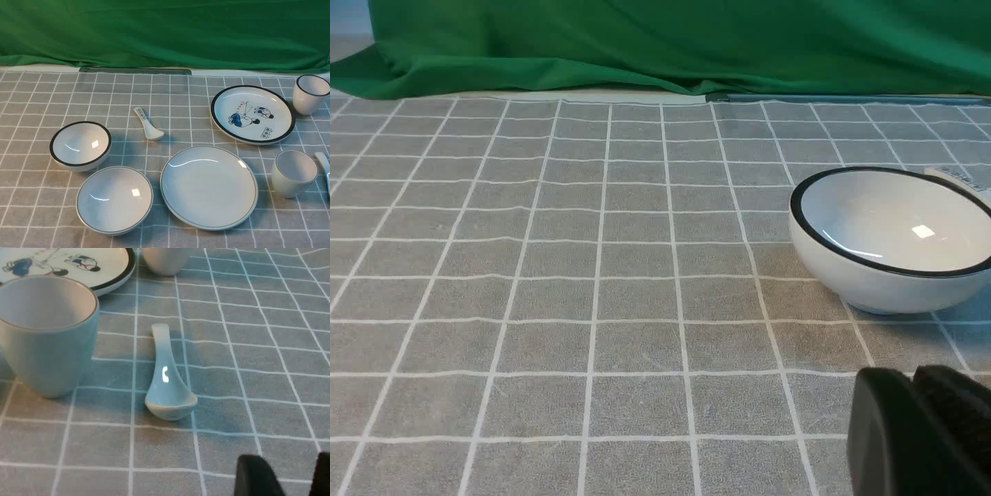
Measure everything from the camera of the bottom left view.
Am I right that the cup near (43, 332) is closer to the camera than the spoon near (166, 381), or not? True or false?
true
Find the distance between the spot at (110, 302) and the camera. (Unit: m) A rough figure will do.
approx. 0.41 m
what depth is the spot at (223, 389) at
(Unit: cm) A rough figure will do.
approx. 33 cm
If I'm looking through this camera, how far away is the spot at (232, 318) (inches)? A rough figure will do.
approx. 16 in
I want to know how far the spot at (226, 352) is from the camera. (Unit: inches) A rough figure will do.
approx. 15 in
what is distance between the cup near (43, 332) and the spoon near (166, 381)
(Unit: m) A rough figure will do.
approx. 0.12 m
